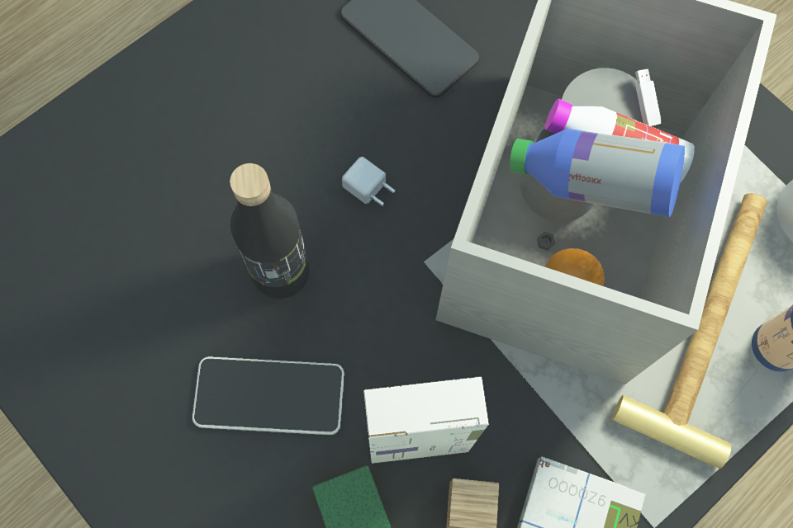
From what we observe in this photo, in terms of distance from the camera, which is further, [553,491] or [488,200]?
[488,200]

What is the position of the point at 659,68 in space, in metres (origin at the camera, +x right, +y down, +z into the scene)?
(0.261, -0.195, 0.891)

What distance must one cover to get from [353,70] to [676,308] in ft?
1.524

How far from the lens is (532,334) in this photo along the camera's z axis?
0.848m

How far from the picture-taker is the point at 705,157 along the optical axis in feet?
2.716

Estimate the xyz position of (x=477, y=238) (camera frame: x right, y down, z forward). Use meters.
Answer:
(0.085, -0.026, 0.942)

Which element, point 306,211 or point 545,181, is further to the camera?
point 306,211

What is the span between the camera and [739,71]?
80.8 cm

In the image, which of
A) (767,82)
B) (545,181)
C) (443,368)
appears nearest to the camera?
(545,181)

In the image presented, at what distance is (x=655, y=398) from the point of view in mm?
893

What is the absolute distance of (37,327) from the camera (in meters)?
0.910

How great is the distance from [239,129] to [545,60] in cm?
33.9

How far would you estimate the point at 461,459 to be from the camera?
874mm

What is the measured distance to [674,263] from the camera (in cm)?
81.0

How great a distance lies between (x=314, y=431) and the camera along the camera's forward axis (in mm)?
872

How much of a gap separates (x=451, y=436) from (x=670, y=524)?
262 millimetres

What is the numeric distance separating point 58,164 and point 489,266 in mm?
517
